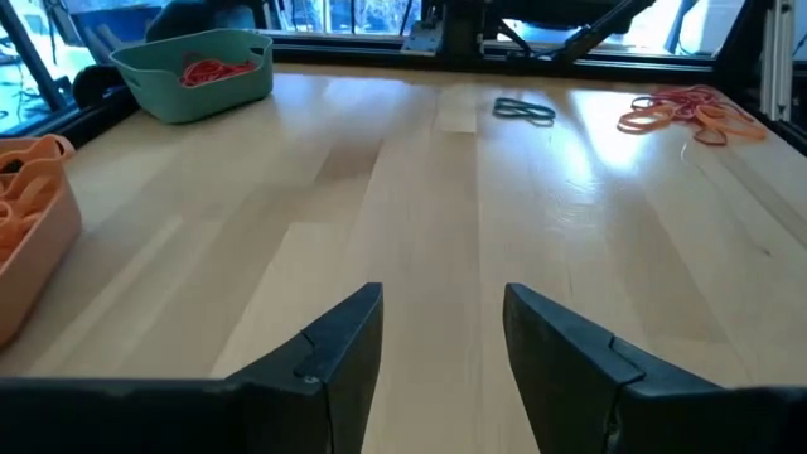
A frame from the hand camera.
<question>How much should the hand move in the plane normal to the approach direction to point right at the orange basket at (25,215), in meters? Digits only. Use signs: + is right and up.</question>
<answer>(-0.247, -0.021)</answer>
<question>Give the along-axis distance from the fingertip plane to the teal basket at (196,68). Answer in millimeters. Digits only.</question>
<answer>373</answer>
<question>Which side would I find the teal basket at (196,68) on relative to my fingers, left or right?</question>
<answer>left</answer>
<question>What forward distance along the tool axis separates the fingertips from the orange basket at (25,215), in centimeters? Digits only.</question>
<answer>14.2</answer>
